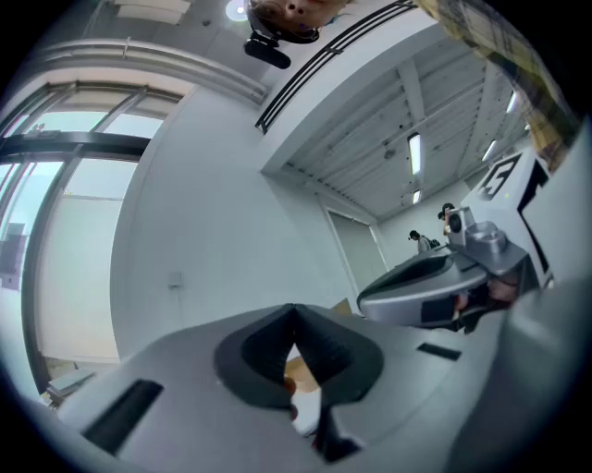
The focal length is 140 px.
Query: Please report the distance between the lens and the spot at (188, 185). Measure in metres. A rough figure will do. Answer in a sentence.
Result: The photo places the spot at (188, 185) at a depth of 0.9 m.
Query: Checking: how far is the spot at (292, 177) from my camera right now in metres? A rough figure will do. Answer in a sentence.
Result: The spot at (292, 177) lies at roughly 2.0 m from the camera.
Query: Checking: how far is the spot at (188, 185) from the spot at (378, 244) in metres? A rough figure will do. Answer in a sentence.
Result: The distance of the spot at (188, 185) from the spot at (378, 244) is about 6.0 m.
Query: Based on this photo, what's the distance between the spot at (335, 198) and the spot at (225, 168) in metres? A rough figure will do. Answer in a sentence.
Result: The real-world distance between the spot at (335, 198) and the spot at (225, 168) is approximately 2.2 m.
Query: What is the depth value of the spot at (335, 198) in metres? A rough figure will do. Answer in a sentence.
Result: The photo places the spot at (335, 198) at a depth of 2.9 m.
